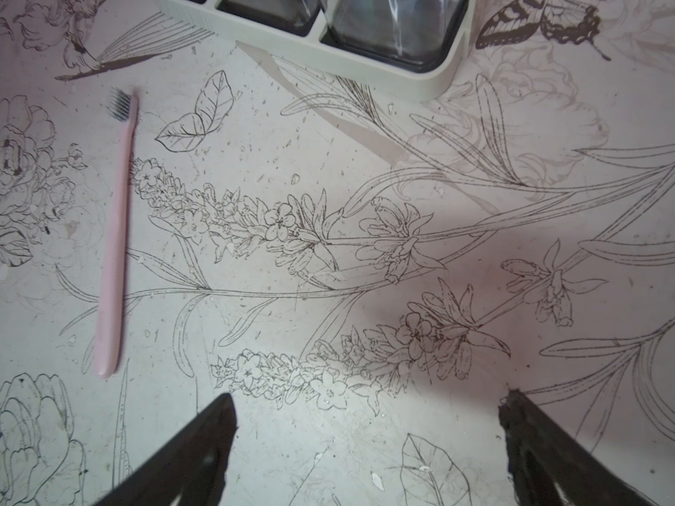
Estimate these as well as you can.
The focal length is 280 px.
[INFO] gripper-frame in-plane TCP move to the pale pink plastic toothbrush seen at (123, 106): left by 7 inches; up by 3 inches
[INFO] TCP to the pale pink plastic toothbrush along tool axis: 6 inches
